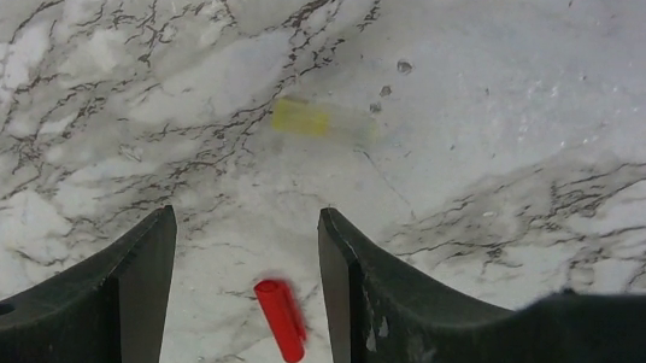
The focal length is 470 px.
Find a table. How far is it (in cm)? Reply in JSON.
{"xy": [57, 47], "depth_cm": 20.0}
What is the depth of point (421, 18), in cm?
16.8
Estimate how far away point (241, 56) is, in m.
0.186
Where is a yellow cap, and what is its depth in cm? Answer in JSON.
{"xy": [299, 118], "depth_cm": 19.0}
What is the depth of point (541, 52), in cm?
16.4
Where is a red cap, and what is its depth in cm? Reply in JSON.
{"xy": [281, 318], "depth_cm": 21.3}
